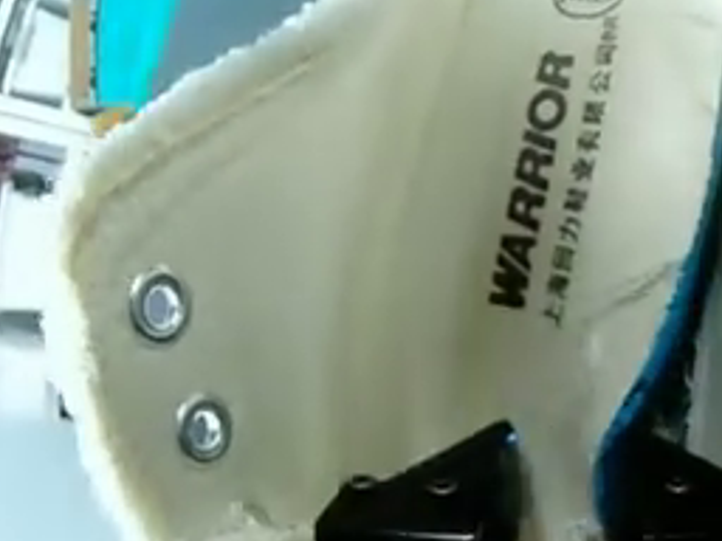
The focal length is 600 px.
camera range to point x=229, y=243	93 millimetres.
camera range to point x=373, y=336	114 millimetres.
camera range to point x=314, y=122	101 millimetres.
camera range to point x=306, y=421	103 millimetres.
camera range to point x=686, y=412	89 millimetres.
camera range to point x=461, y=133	115 millimetres.
